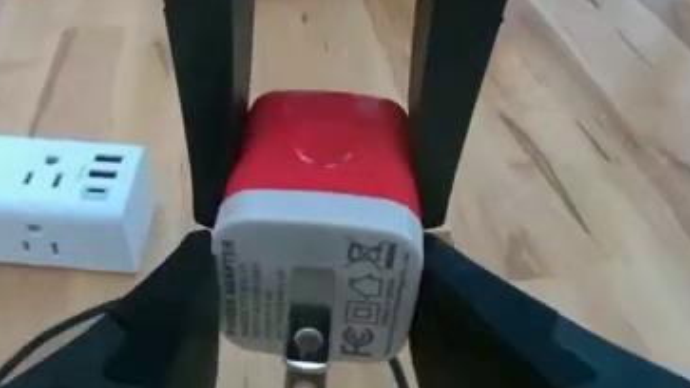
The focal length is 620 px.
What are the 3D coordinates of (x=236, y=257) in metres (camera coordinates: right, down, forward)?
(-0.017, 0.010, 0.094)

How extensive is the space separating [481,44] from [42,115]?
31.0 cm

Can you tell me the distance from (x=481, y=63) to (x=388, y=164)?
2.2 centimetres

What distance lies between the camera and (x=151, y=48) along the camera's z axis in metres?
0.401

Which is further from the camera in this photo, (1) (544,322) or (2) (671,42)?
(2) (671,42)

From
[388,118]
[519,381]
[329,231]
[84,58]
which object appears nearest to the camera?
[519,381]

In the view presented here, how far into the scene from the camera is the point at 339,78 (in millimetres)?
396

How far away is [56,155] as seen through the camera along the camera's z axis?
10.26 inches

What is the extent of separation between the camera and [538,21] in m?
0.476

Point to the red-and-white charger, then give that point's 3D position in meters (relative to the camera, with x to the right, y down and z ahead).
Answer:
(318, 261), at (-0.004, 0.010, 0.094)

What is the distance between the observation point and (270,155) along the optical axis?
0.326ft

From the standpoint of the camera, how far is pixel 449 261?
9.7 centimetres

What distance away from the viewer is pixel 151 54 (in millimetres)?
397

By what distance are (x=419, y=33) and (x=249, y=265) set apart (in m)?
0.050

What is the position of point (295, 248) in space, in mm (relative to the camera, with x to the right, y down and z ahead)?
(-8, 8, 93)

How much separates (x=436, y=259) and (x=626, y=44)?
1.394 ft

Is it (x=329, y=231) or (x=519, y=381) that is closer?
(x=519, y=381)

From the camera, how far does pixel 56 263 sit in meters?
0.259
